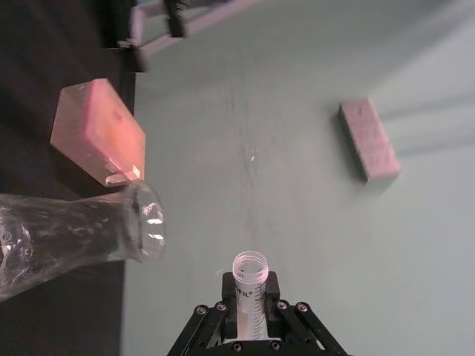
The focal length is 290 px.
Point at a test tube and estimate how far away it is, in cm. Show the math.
Location: (250, 293)
Edges: (236, 295), (265, 295)
Apparent span = 265 - 236 = 29 px
True span ≈ 1.5 cm
Distance from the camera = focal length * true span / apparent span = 290 * 1.5 / 29 = 15.0 cm
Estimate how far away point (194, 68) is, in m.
1.059
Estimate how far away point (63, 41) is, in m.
0.362
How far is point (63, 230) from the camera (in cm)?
14.1
